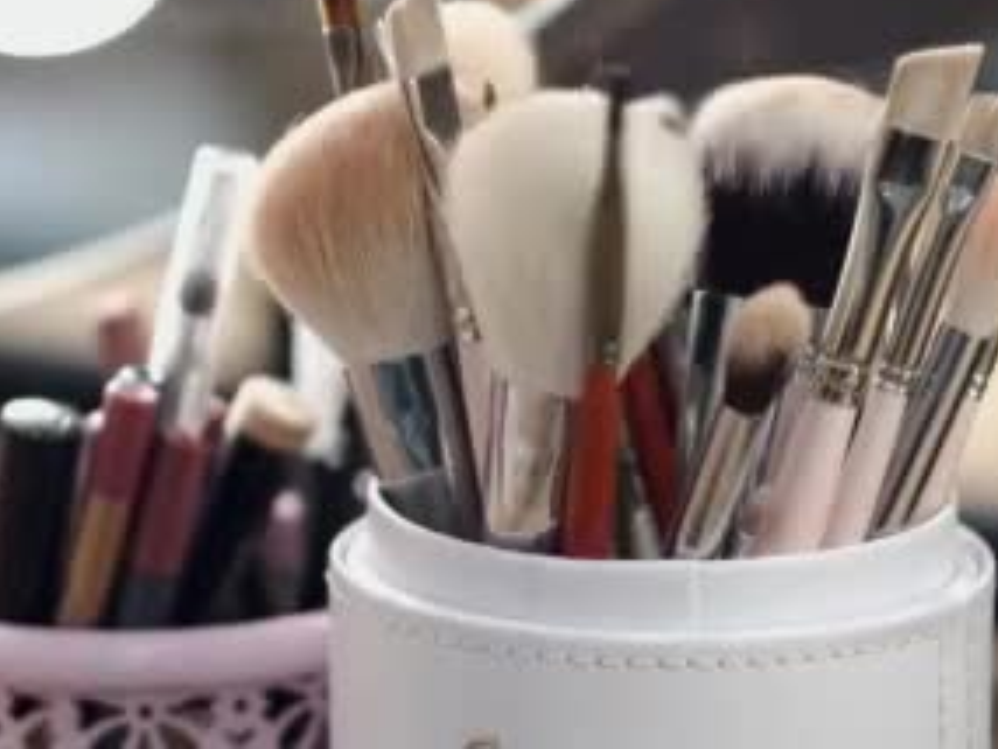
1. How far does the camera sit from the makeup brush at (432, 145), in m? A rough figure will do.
Maybe 0.53 meters.
